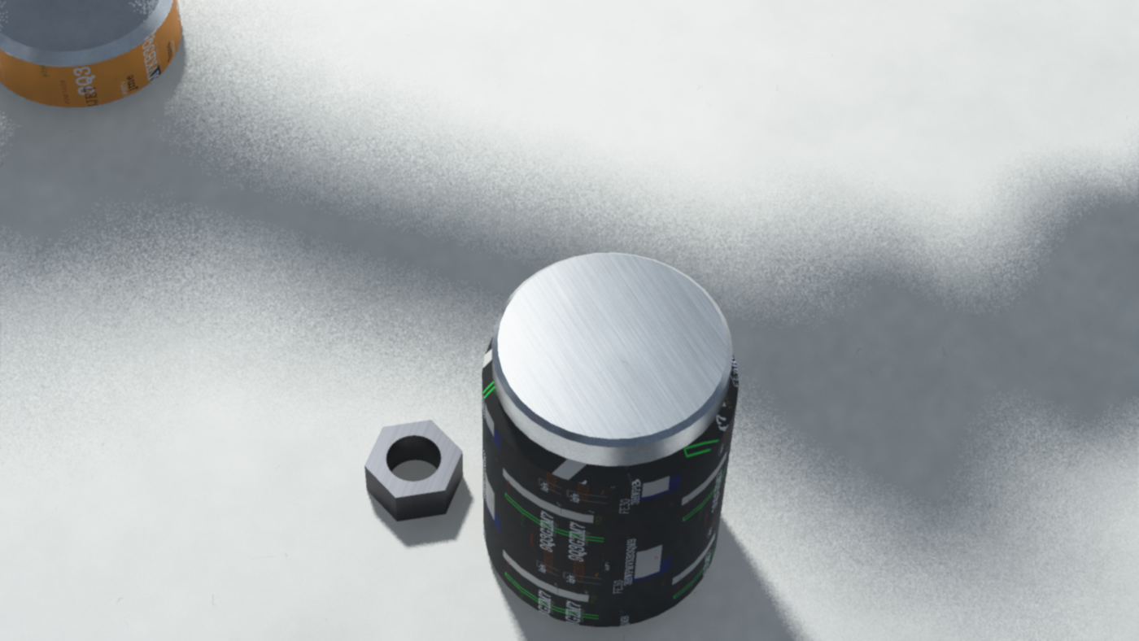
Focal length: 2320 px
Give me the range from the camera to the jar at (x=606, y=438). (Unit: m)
Around 0.750 m
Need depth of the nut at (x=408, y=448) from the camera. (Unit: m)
Around 0.879 m
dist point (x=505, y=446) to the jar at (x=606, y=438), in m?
Around 0.042 m
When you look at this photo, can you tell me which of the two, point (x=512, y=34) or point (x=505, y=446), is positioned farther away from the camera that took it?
Point (x=512, y=34)
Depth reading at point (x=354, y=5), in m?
Around 1.029 m
